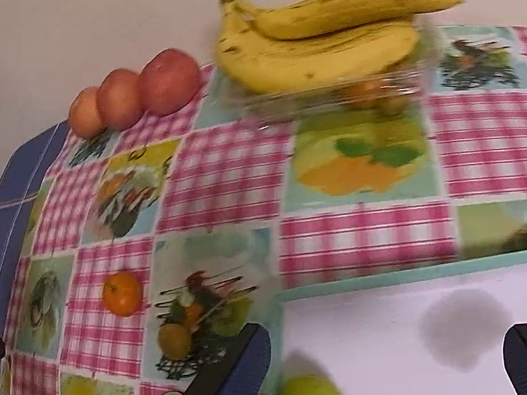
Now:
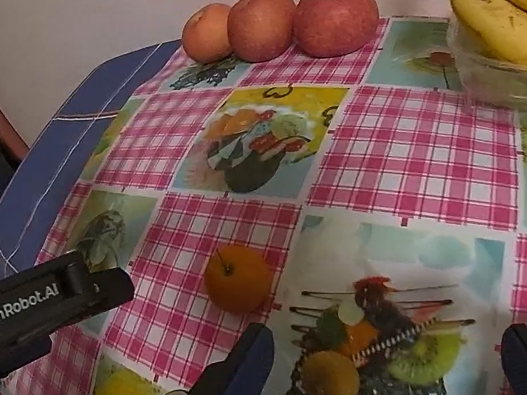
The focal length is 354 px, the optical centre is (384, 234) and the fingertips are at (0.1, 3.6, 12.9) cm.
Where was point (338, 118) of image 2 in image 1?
[172, 166]
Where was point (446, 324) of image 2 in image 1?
[240, 293]
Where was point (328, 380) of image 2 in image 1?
[168, 341]
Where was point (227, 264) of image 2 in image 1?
[112, 287]
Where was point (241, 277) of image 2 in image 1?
[120, 293]
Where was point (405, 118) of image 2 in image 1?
[215, 152]
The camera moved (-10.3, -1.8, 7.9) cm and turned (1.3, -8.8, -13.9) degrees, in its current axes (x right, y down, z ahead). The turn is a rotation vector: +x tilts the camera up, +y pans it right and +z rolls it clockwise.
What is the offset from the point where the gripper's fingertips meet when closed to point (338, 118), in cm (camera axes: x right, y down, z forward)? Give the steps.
Match in image 1: (172, 166)
Lens distortion: too large to triangulate
Depth ≈ 24.2 cm
Right of the camera ≈ -3.3 cm
Down from the camera ≈ -8.3 cm
From the fingertips = (right, down, depth) - fingertips = (-3.3, -8.3, 24.2) - (0.1, 3.6, 12.9) = (-3.4, -11.9, 11.3) cm
Would the fingertips close on that exact spot? no
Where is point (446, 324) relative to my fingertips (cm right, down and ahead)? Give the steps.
Match in image 1: (240, 293)
Lens distortion: too large to triangulate
Depth ≈ 16.6 cm
Right of the camera ≈ 3.0 cm
Down from the camera ≈ 4.4 cm
From the fingertips = (right, down, depth) - fingertips = (3.0, 4.4, 16.6) - (0.1, 3.6, 12.9) = (2.9, 0.8, 3.7) cm
Would the fingertips close on that exact spot? no
